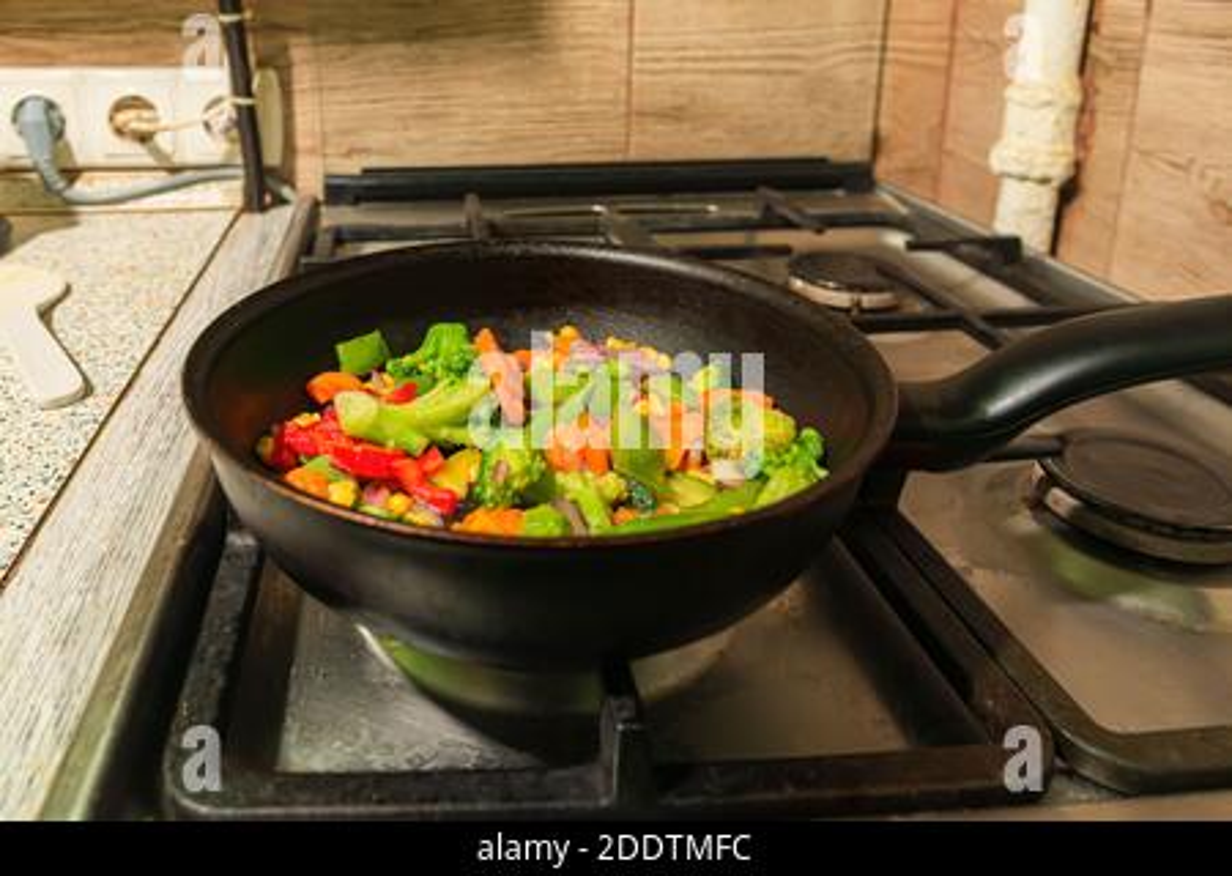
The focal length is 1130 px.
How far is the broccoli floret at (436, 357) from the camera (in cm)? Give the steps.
Edges: (396, 378), (465, 325)
Real size ~ 5.4 cm
Apparent size = sqrt((465 - 396)**2 + (378 - 325)**2) = 87 px
Distance from the camera = focal length * real size / apparent size = 1130 * 5.4 / 87 = 70.1 cm
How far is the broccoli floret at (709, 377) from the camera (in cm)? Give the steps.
Edges: (687, 384), (731, 384)
Real size ~ 2.7 cm
Apparent size = 731 - 687 = 44 px
Distance from the camera = focal length * real size / apparent size = 1130 * 2.7 / 44 = 69.3 cm
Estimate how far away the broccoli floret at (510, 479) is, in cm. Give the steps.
Edges: (477, 476), (545, 475)
Real size ~ 3.4 cm
Apparent size = sqrt((545 - 477)**2 + (476 - 475)**2) = 68 px
Distance from the camera = focal length * real size / apparent size = 1130 * 3.4 / 68 = 56.5 cm
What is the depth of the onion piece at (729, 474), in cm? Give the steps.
Edges: (709, 471), (745, 471)
Real size ~ 2.0 cm
Apparent size = 745 - 709 = 36 px
Distance from the camera = focal length * real size / apparent size = 1130 * 2.0 / 36 = 62.8 cm
